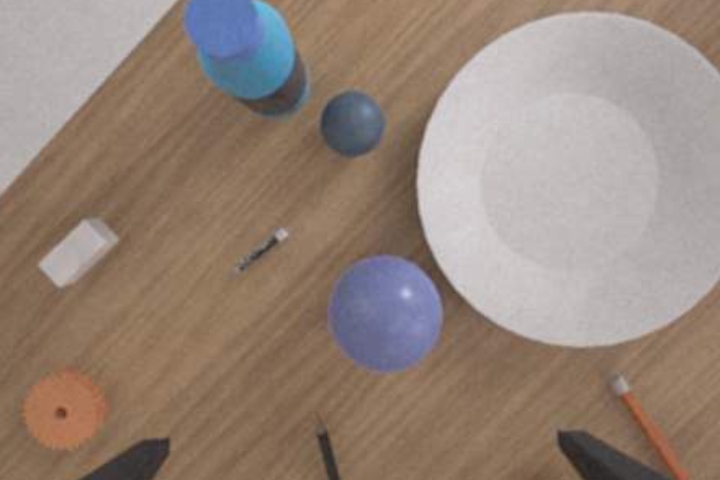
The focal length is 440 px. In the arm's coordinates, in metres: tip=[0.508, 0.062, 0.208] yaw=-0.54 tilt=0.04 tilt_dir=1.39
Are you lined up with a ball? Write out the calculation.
Ball: pixel (385, 313)
Where the gripper would land: (362, 318)
Offset right in the picture ≈ 0.012 m
Offset up in the picture ≈ 0.004 m
Picture right, in the arm's axes = (cos(yaw), sin(yaw)) = (cos(-0.54), sin(-0.54)) = (0.858, -0.514)
Picture up, in the arm's axes = (-sin(yaw), cos(yaw)) = (0.514, 0.858)
Move = offset right × picture right + offset up × picture up = 0.012 × (0.858, -0.514) + 0.004 × (0.514, 0.858) = (0.012, -0.003) m
Target = tip + move = (0.508, 0.062) + (0.012, -0.003) = (0.520, 0.059) m
Length of the move = √(0.012² + (-0.003)²) = 0.012 m
Lined up (within 0.02 m)? 0.012 < 0.02, so yes
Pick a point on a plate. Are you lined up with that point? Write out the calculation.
Plate: pixel (586, 179)
Where the gripper would land: (362, 318)
Offset right in the picture ≈ 0.147 m
Offset up in the picture ≈ 0.070 m
Picture right, in the arm's axes = (cos(yaw), sin(yaw)) = (cos(-0.54), sin(-0.54)) = (0.858, -0.514)
Picture up, in the arm's axes = (-sin(yaw), cos(yaw)) = (0.514, 0.858)
Move = offset right × picture right + offset up × picture up = 0.147 × (0.858, -0.514) + 0.070 × (0.514, 0.858) = (0.162, -0.015) m
Target = tip + move = (0.508, 0.062) + (0.162, -0.015) = (0.670, 0.047) m
Length of the move = √(0.162² + (-0.015)²) = 0.163 m
Lined up (within 0.02 m)? 0.163 ≥ 0.02, so no
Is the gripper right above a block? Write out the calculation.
Block: pixel (79, 251)
Where the gripper would land: (362, 318)
Offset right in the picture ≈ -0.181 m
Offset up in the picture ≈ 0.033 m
Picture right, in the arm's axes = (cos(yaw), sin(yaw)) = (cos(-0.54), sin(-0.54)) = (0.858, -0.514)
Picture up, in the arm's axes = (-sin(yaw), cos(yaw)) = (0.514, 0.858)
Move = offset right × picture right + offset up × picture up = -0.181 × (0.858, -0.514) + 0.033 × (0.514, 0.858) = (-0.138, 0.121) m
Target = tip + move = (0.508, 0.062) + (-0.138, 0.121) = (0.370, 0.183) m
Length of the move = √((-0.138)² + 0.121²) = 0.184 m
Lined up (within 0.02 m)? 0.184 ≥ 0.02, so no
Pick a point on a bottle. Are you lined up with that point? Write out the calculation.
Bottle: pixel (246, 49)
Where the gripper would land: (362, 318)
Offset right in the picture ≈ -0.044 m
Offset up in the picture ≈ 0.126 m
Picture right, in the arm's axes = (cos(yaw), sin(yaw)) = (cos(-0.54), sin(-0.54)) = (0.858, -0.514)
Picture up, in the arm's axes = (-sin(yaw), cos(yaw)) = (0.514, 0.858)
Move = offset right × picture right + offset up × picture up = -0.044 × (0.858, -0.514) + 0.126 × (0.514, 0.858) = (0.027, 0.131) m
Target = tip + move = (0.508, 0.062) + (0.027, 0.131) = (0.535, 0.193) m
Length of the move = √(0.027² + 0.131²) = 0.134 m
Lined up (within 0.02 m)? 0.134 ≥ 0.02, so no
